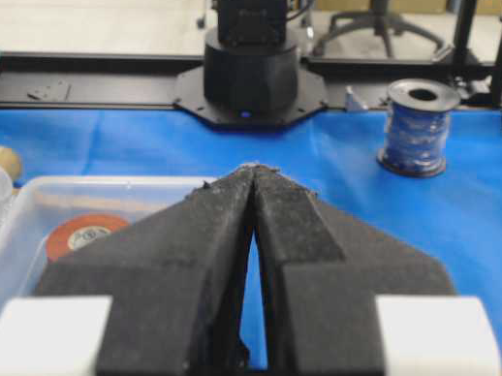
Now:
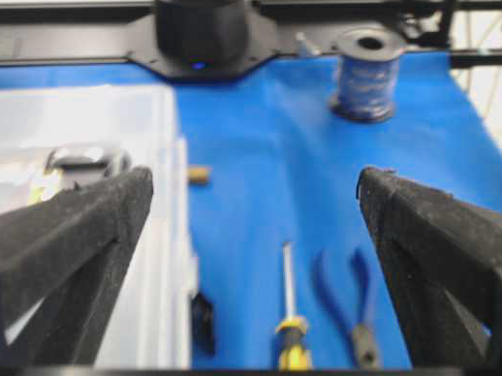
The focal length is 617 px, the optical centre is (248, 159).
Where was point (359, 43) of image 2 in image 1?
[411, 94]
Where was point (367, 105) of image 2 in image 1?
[418, 158]
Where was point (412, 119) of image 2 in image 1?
[465, 175]
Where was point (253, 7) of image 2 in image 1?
[301, 63]
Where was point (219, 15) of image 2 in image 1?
[269, 64]
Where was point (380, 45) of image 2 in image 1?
[433, 96]
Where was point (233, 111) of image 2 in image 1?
[278, 160]
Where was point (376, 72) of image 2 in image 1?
[429, 123]
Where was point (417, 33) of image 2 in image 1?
[468, 94]
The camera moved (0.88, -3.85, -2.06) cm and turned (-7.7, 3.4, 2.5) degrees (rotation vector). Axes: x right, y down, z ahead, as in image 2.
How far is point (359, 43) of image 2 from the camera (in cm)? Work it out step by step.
In image 1: (411, 94)
Lens distortion: small
With the camera's turn undone = (411, 94) rotated by (7.7, -3.4, -2.5) degrees = (371, 4)
Shift in y = 4 - 43 = -39 px
Pixels from centre = 4 - 159 = -155 px
Depth = (focal length · move down - pixels from centre · move ahead) / shift = (617 · (-3.85) - (-155) · (-2.06)) / (-39) = (-2375.45 - 319.3) / (-39) = -2694.75 / (-39) = 69.1 cm
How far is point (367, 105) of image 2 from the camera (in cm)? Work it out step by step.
In image 1: (418, 158)
Lens distortion: small
With the camera's turn undone = (418, 158) rotated by (7.7, -3.4, -2.5) degrees = (379, 69)
Shift in y = 69 - 105 = -36 px
Pixels from centre = 69 - 159 = -90 px
Depth = (focal length · move down - pixels from centre · move ahead) / shift = (617 · (-3.85) - (-90) · (-2.06)) / (-36) = (-2375.45 - 185.4) / (-36) = -2560.85 / (-36) = 71.1 cm
